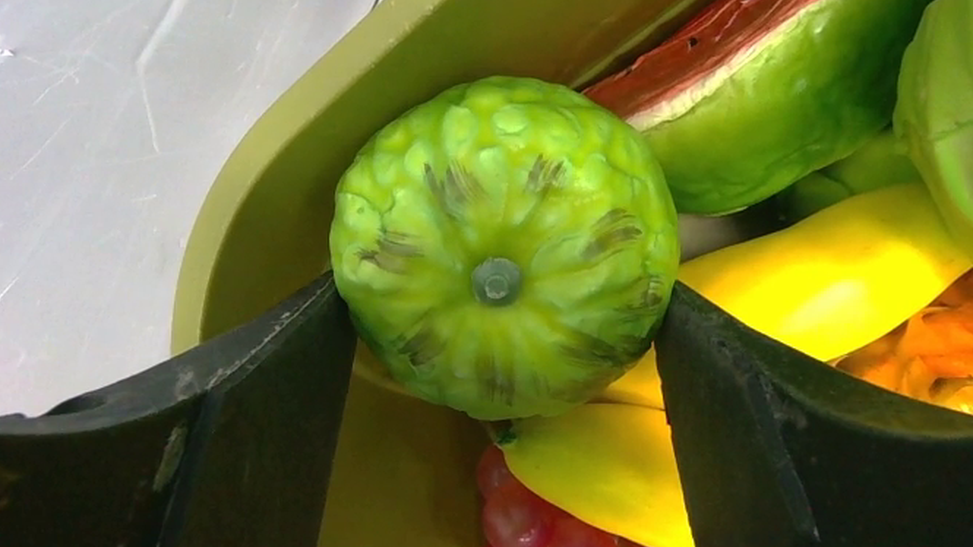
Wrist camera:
gripper aperture needed for the bumpy green round fruit?
approx. 6.8 centimetres
Check which of the bumpy green round fruit and the watermelon slice is farther from the camera.
the watermelon slice
Please give distance of the bumpy green round fruit @ (505, 239) from the watermelon slice @ (783, 75).
approx. 7.4 centimetres
